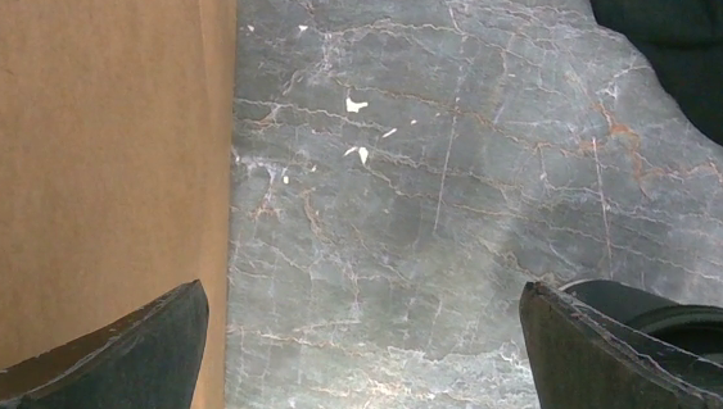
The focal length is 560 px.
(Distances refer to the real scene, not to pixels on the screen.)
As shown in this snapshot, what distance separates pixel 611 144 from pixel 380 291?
0.140m

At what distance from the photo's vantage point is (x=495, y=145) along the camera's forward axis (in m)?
0.284

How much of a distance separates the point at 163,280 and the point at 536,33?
0.208 metres

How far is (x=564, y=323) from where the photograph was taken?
116 millimetres

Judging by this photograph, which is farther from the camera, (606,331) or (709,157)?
(709,157)

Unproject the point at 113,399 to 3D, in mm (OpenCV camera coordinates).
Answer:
(-43, 34, 94)

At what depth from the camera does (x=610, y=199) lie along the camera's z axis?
28.3 centimetres

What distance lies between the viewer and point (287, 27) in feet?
0.932

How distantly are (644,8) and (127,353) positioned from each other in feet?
0.836

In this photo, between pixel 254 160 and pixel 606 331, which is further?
pixel 254 160

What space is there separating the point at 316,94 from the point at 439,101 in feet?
0.206

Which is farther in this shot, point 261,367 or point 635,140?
point 261,367

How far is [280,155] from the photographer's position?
29.1cm

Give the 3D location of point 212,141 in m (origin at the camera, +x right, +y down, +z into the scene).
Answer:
(-0.069, -0.029, 0.258)

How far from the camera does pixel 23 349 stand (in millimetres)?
126

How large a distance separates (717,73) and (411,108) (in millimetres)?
145

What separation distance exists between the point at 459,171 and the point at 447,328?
0.084 meters

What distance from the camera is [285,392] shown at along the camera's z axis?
0.304 m

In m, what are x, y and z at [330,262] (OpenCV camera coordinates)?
(-0.016, 0.031, 0.295)

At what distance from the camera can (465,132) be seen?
28.4 centimetres

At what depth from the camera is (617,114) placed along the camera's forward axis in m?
0.278
